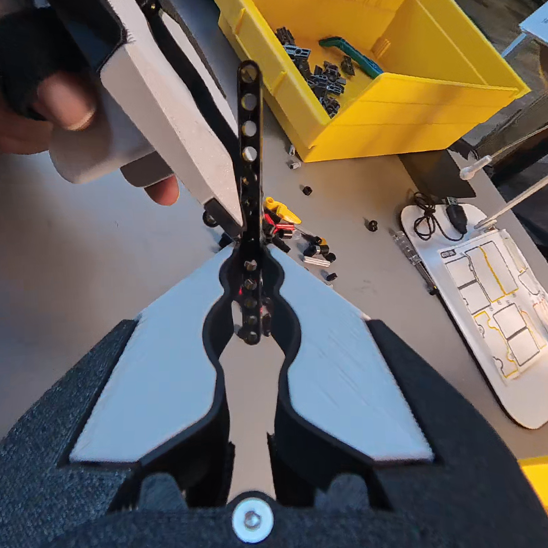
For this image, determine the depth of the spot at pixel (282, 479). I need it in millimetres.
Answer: Its depth is about 193 millimetres.
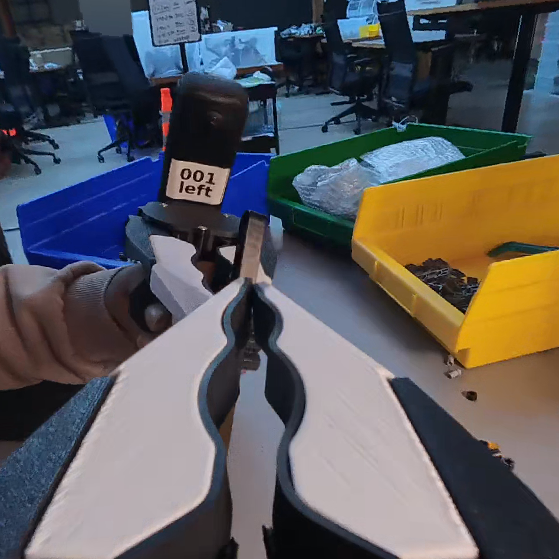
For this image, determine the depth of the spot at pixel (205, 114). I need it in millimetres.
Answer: Its depth is about 295 millimetres.
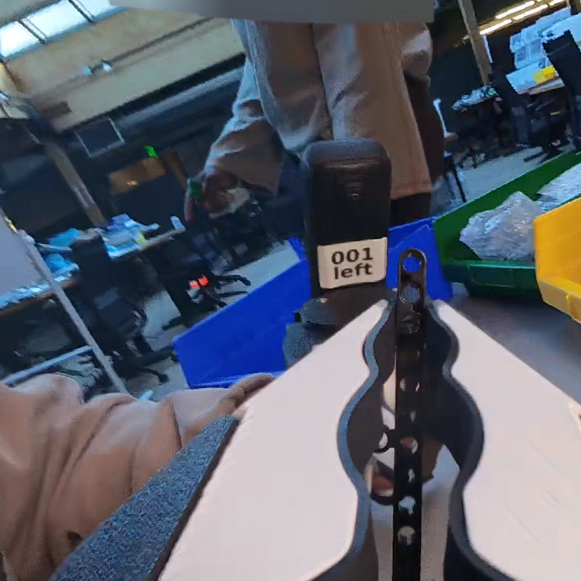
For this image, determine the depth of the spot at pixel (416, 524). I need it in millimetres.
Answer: Its depth is about 123 millimetres.
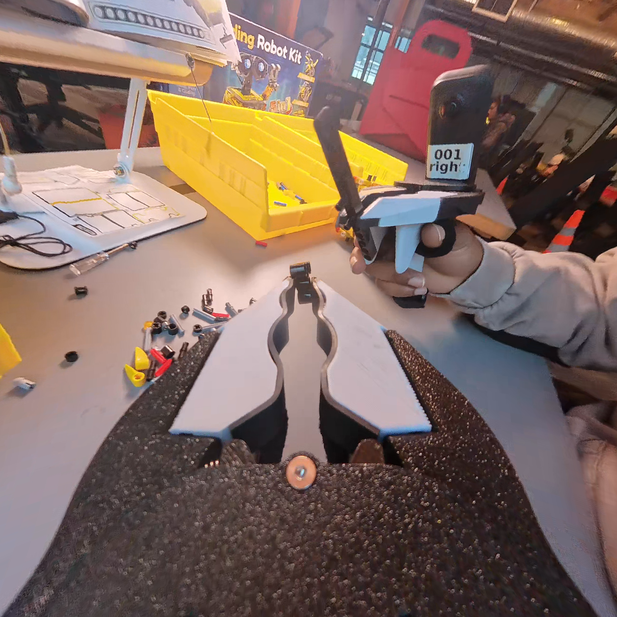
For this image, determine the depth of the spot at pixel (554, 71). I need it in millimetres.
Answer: Its depth is about 4342 millimetres.
